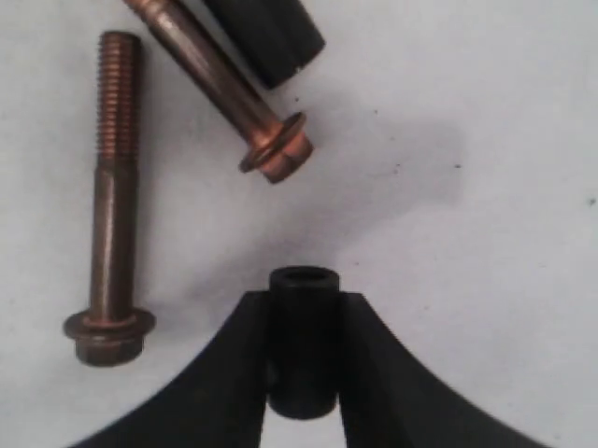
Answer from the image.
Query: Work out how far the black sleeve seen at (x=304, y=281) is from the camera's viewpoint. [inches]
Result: The camera is 4.2 in from the black sleeve seen at (x=304, y=281).
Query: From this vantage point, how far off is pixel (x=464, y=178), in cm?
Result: 14.0 cm.
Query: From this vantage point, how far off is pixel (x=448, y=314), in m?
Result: Looks like 0.143 m.
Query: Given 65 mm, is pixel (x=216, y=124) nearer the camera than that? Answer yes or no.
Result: no
